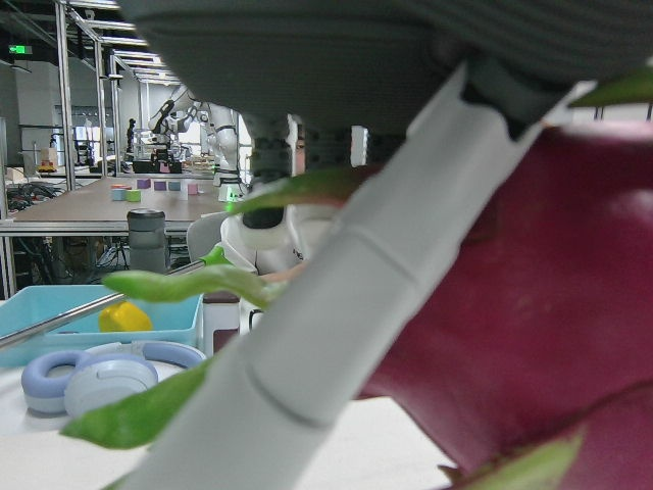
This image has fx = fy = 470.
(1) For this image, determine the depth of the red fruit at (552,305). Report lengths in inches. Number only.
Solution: 3.5
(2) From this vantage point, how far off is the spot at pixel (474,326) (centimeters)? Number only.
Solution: 9.2
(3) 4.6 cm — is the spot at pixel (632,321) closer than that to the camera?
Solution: no
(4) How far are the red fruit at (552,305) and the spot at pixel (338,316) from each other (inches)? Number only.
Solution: 1.8
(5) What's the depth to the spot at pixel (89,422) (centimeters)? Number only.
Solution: 13.8
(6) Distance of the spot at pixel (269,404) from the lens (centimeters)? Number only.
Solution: 6.8
